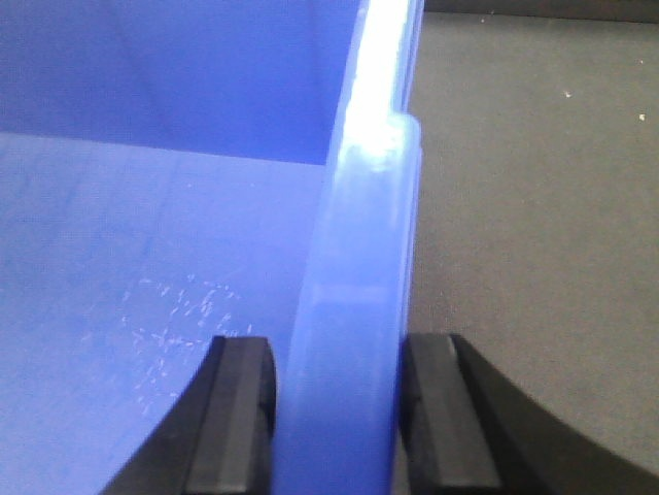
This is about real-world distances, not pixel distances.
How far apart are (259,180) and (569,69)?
2.176 feet

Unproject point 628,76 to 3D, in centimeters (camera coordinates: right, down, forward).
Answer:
(45.3, -23.4, 77.6)

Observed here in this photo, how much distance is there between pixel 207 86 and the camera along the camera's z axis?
0.28 m

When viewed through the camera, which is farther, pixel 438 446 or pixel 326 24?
pixel 326 24

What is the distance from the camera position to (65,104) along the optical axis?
305 millimetres

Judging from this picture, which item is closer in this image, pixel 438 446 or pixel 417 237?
pixel 438 446

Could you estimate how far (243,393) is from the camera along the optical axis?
0.09 metres

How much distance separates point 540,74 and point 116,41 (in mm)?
695

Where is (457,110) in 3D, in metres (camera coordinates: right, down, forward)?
(0.186, -0.174, 0.738)

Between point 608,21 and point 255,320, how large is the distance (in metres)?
0.86

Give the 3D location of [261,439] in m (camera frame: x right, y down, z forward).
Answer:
(-0.011, 0.034, 0.083)

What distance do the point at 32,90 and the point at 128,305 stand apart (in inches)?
5.40

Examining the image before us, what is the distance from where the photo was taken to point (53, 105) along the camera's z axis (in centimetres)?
30.8

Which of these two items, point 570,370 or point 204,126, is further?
point 570,370

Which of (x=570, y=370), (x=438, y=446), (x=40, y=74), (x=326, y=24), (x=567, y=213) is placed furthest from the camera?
(x=567, y=213)

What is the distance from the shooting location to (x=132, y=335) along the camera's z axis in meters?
0.28

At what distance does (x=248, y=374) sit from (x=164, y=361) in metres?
0.20

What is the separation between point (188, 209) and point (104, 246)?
0.05 metres

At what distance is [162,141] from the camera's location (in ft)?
1.07

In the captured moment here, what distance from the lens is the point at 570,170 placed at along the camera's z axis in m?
0.66

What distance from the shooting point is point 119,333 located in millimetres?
280

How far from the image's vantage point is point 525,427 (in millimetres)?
75

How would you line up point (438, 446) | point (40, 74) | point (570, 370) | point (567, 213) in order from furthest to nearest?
1. point (567, 213)
2. point (570, 370)
3. point (40, 74)
4. point (438, 446)
